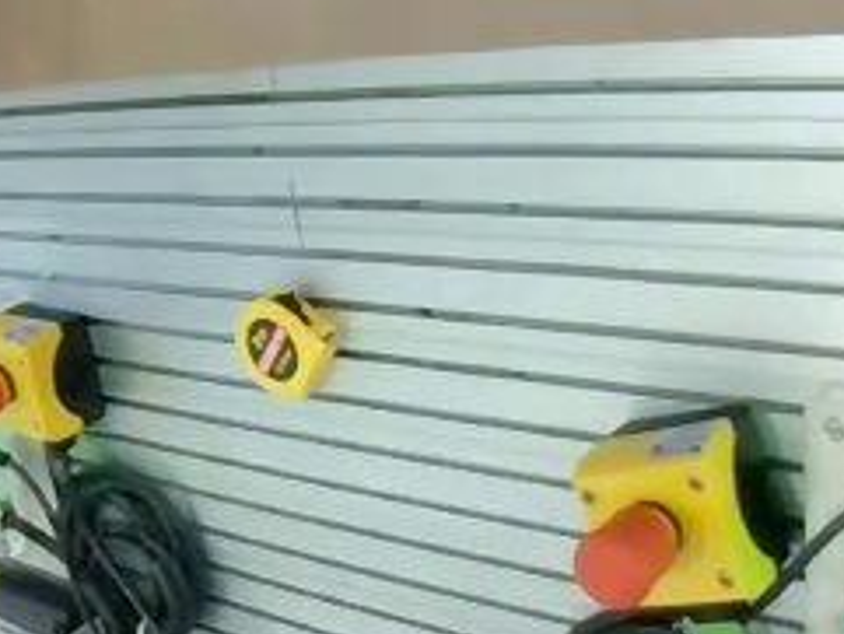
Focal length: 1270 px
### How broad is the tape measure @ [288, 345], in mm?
61

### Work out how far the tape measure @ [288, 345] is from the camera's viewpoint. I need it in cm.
73.0

